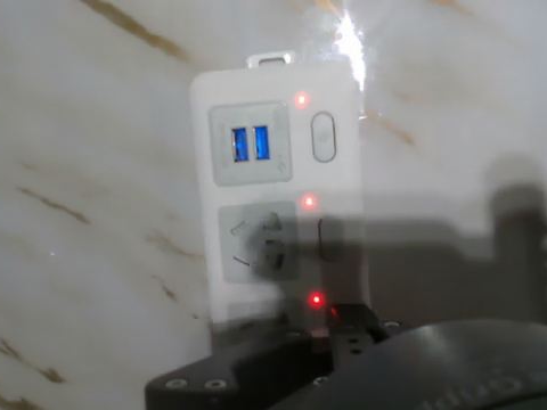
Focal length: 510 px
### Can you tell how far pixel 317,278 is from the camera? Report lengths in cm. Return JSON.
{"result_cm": 22.1}

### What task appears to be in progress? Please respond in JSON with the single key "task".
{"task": "operating or handling a power strip with a gripper"}

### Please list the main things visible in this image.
Power strip, robotic gripper, marbled surface

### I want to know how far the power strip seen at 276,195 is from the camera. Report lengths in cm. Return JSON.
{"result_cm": 21.8}

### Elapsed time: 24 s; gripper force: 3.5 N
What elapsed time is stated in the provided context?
24 s

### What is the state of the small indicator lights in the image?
The visible indicator lights are lit.

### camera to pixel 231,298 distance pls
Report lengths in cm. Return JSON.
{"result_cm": 22.4}

